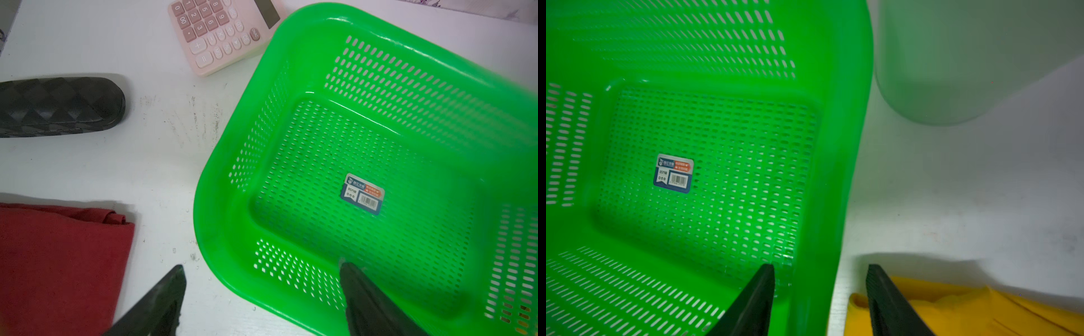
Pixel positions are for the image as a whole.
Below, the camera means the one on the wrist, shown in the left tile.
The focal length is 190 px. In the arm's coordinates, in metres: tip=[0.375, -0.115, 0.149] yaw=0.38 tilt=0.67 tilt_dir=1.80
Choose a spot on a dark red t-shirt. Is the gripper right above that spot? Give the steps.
Dark red t-shirt: at (58, 262)
Where the gripper would land: (254, 235)
Gap right in the picture ≈ -0.204 m
Gap up in the picture ≈ -0.024 m
Picture right, in the arm's axes = (cos(yaw), sin(yaw)) = (cos(0.38), sin(0.38)) = (0.929, 0.371)
Picture up, in the arm's axes = (-sin(yaw), cos(yaw)) = (-0.371, 0.929)
Move = gap right × picture right + gap up × picture up = -0.204 × (0.929, 0.371) + (-0.024) × (-0.371, 0.929) = (-0.181, -0.098) m
Goal = tip + move = (0.375, -0.115) + (-0.181, -0.098) = (0.194, -0.213) m
Distance to move = √((-0.181)² + (-0.098)²) = 0.206 m
Lined up (within 0.02 m)? 0.206 ≥ 0.02, so no
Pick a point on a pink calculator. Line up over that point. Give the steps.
Pink calculator: at (222, 35)
Where the gripper would land: (254, 235)
Gap right in the picture ≈ -0.046 m
Gap up in the picture ≈ 0.244 m
Picture right, in the arm's axes = (cos(yaw), sin(yaw)) = (cos(0.38), sin(0.38)) = (0.929, 0.371)
Picture up, in the arm's axes = (-sin(yaw), cos(yaw)) = (-0.371, 0.929)
Move = gap right × picture right + gap up × picture up = -0.046 × (0.929, 0.371) + 0.244 × (-0.371, 0.929) = (-0.133, 0.210) m
Goal = tip + move = (0.375, -0.115) + (-0.133, 0.210) = (0.242, 0.095) m
Distance to move = √((-0.133)² + 0.210²) = 0.249 m
Already lined up (within 0.02 m)? 0.249 ≥ 0.02, so no
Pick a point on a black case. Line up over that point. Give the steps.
Black case: at (58, 105)
Where the gripper would land: (254, 235)
Gap right in the picture ≈ -0.218 m
Gap up in the picture ≈ 0.133 m
Picture right, in the arm's axes = (cos(yaw), sin(yaw)) = (cos(0.38), sin(0.38)) = (0.929, 0.371)
Picture up, in the arm's axes = (-sin(yaw), cos(yaw)) = (-0.371, 0.929)
Move = gap right × picture right + gap up × picture up = -0.218 × (0.929, 0.371) + 0.133 × (-0.371, 0.929) = (-0.252, 0.043) m
Goal = tip + move = (0.375, -0.115) + (-0.252, 0.043) = (0.123, -0.072) m
Distance to move = √((-0.252)² + 0.043²) = 0.256 m
Already lined up (within 0.02 m)? 0.256 ≥ 0.02, so no
